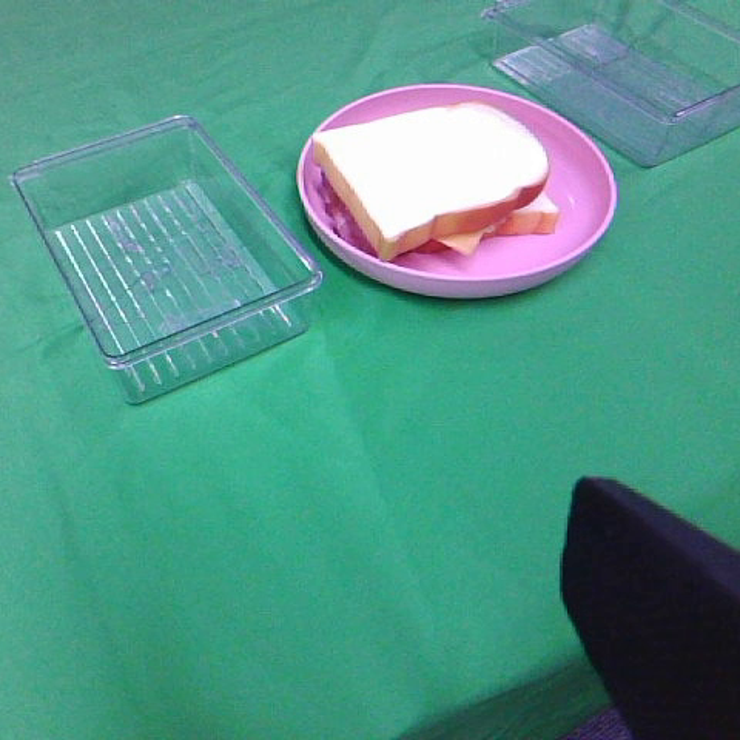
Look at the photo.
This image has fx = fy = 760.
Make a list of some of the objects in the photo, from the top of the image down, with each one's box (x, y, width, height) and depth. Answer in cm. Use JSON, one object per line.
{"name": "pink plate", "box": [298, 83, 319, 215], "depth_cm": 52.9}
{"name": "sandwich", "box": [313, 102, 245, 159], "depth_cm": 50.4}
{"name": "clear plastic container", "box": [11, 116, 311, 286], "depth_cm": 51.0}

